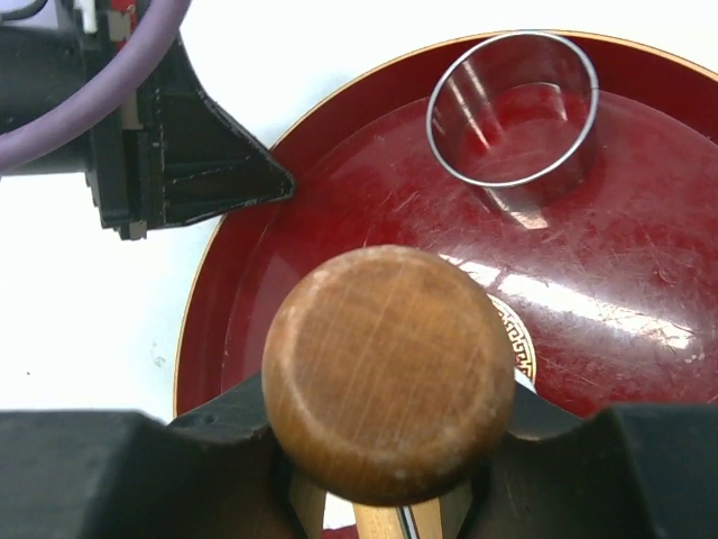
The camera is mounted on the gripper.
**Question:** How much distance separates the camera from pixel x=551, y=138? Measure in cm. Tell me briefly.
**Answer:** About 21.9 centimetres from the camera.

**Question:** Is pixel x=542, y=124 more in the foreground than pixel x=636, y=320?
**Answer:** No.

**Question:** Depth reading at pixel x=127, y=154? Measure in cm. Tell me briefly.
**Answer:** Approximately 20.8 centimetres.

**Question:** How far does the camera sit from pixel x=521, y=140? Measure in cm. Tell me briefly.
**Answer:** About 22.6 centimetres from the camera.

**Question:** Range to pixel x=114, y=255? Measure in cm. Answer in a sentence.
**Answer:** The camera is 36.0 centimetres from pixel x=114, y=255.

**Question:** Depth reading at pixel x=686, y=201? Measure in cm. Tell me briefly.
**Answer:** Looks like 18.3 centimetres.

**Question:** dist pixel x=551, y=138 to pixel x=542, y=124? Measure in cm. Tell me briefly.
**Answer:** roughly 0.9 centimetres

